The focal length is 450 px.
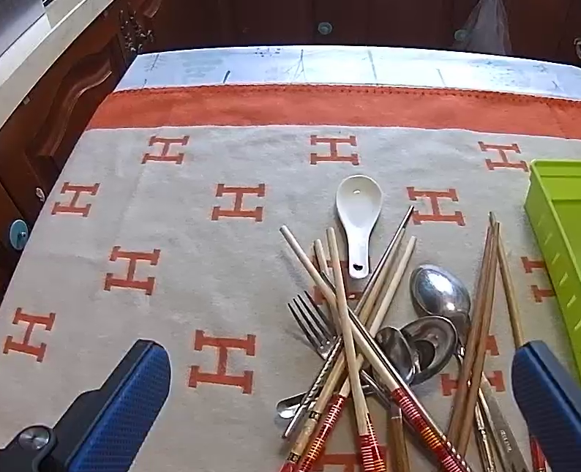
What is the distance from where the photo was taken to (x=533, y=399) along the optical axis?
9.3cm

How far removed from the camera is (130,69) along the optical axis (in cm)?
57.6

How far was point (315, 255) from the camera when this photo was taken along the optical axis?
36.0cm

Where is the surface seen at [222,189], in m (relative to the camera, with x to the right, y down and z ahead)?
(-0.064, -0.042, 0.413)

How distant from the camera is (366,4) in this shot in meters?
1.020

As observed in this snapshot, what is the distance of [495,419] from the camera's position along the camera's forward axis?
25.8 centimetres

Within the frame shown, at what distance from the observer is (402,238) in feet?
1.193

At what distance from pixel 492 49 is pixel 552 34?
0.682 feet

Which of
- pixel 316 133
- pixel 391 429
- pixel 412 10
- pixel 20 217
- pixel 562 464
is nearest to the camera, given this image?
pixel 562 464

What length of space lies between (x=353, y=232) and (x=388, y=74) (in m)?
0.265

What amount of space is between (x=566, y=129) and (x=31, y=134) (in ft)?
2.153

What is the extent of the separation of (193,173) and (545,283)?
0.335 meters

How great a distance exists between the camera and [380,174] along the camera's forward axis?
0.411m

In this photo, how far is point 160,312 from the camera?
337 millimetres

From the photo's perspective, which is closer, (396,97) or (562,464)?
(562,464)

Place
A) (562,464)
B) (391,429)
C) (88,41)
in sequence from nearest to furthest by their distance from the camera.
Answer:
(562,464) → (391,429) → (88,41)

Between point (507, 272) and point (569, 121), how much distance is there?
258 mm

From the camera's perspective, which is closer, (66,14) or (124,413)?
(124,413)

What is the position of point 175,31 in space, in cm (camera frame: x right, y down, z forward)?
(-26.9, -45.5, 92.3)

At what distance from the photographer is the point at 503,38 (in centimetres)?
98.5

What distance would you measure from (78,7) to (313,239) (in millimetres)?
473

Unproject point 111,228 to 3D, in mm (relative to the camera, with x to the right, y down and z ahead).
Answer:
(-165, -5, 393)

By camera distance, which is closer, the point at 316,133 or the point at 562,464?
the point at 562,464
